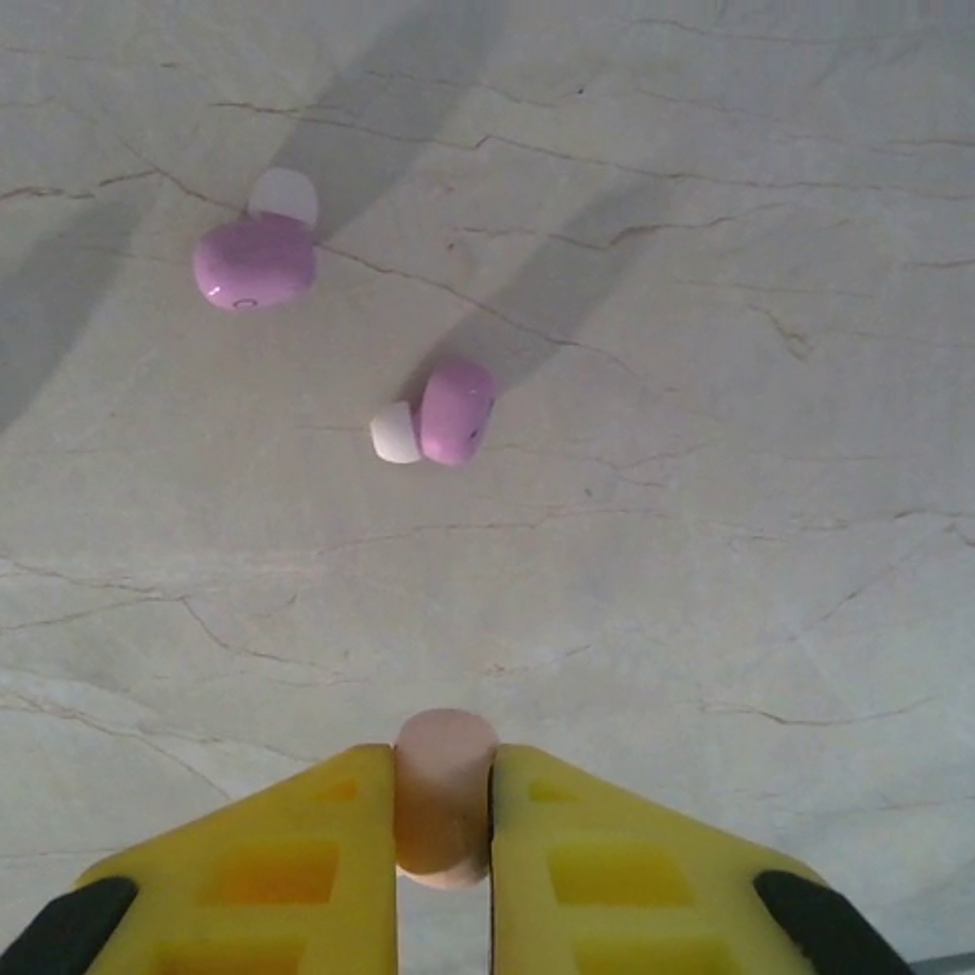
**Question:** Assuming the camera doesn't move, which way should the small pinkish earbud at [256, 263] be pushed sideways so it sits in the horizontal centre of the image?
**Answer:** right

**Question:** In the wrist camera's frame, what's the left/right, up/down and forward/back translation from the pink earbud at [445, 431] to the small pinkish earbud at [256, 263]? [cm]
**Answer:** left 3.3 centimetres, up 2.8 centimetres, back 2.0 centimetres

**Question:** Robot gripper fingers open to 4 centimetres: is the pink earbud at [445, 431] too wide to fit between them?
**Answer:** nope

**Question:** From this view, does the small pinkish earbud at [256, 263] appear narrower than 3 centimetres?
**Answer:** yep

